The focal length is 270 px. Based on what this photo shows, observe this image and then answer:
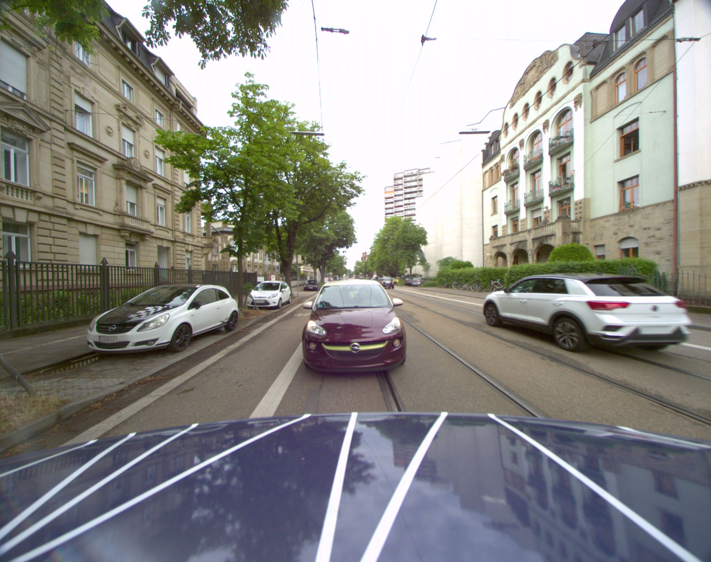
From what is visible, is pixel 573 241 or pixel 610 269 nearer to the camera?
pixel 610 269

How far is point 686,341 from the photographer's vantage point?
3464 mm

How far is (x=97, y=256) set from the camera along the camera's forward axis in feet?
50.6

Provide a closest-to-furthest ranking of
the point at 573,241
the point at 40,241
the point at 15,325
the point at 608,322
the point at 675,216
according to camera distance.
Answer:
the point at 608,322 < the point at 15,325 < the point at 40,241 < the point at 675,216 < the point at 573,241

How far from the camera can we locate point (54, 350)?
6079 mm

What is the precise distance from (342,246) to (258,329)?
3794cm

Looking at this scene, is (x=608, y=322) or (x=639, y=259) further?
(x=639, y=259)

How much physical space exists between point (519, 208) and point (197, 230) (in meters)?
31.3

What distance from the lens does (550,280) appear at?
15.0 metres

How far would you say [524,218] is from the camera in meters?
25.5

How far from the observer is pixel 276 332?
853cm

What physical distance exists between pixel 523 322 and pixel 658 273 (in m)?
15.8

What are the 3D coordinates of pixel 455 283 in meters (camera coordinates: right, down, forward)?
(10.50, 0.22, 27.76)

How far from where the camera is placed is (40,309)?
7.71 metres

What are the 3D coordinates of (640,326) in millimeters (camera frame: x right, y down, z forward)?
(4129, 660, 3864)

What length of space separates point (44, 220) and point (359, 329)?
17.3 meters

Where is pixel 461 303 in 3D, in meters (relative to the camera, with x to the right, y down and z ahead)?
(6.12, 1.32, 15.34)

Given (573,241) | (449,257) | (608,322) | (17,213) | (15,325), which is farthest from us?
(449,257)

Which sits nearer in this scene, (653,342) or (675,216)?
(653,342)

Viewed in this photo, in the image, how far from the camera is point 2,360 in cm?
541

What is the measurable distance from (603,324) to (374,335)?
3823 millimetres

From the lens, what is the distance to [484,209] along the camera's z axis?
33681 mm

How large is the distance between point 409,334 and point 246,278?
1861cm
